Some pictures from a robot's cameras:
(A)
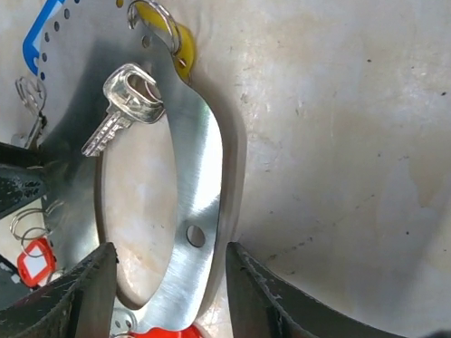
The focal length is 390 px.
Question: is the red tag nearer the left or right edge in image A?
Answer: left

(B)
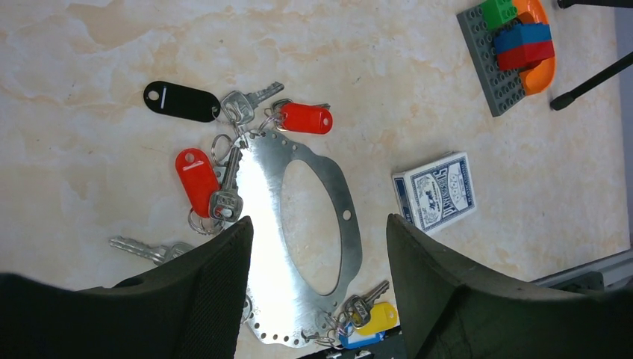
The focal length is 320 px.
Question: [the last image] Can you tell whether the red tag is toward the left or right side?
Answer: left

